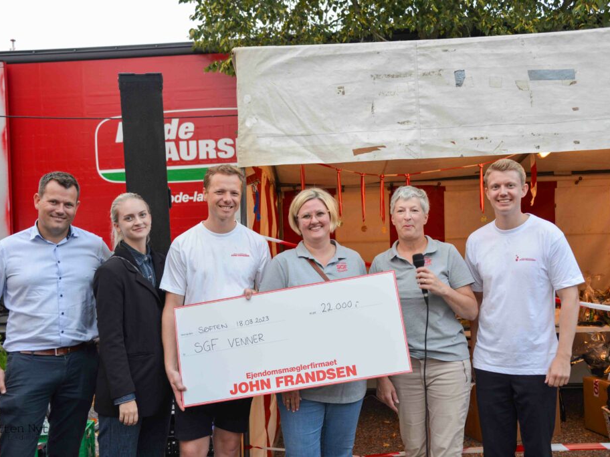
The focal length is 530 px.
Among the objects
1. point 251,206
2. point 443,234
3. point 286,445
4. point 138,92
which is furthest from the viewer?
point 443,234

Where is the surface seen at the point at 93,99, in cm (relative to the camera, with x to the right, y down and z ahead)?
(-248, -151, 626)

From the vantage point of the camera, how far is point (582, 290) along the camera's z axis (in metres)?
5.31

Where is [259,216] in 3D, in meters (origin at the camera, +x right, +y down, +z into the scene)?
(-0.35, -0.09, 4.13)

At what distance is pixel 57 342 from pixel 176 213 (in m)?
3.77

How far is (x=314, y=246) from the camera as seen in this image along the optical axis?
2457mm

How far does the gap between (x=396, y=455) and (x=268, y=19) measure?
476 cm

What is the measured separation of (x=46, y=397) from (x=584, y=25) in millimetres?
6390

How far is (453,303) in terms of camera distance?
2414 millimetres

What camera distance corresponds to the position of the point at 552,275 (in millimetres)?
2451

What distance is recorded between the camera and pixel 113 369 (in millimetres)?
2280

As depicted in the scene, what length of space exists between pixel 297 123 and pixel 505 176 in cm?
131

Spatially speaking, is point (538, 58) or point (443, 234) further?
point (443, 234)

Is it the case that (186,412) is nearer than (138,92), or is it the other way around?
(186,412)

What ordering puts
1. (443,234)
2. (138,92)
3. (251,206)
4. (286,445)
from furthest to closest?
1. (443,234)
2. (251,206)
3. (138,92)
4. (286,445)

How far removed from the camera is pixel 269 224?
4736mm

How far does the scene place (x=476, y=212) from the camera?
19.3 ft

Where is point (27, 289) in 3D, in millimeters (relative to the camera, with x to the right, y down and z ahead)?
(-1327, 293, 2560)

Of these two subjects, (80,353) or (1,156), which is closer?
(80,353)

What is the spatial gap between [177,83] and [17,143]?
6.57 feet

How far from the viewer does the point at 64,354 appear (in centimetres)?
254

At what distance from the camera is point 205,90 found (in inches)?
246

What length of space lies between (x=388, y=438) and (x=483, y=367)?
2.35 meters
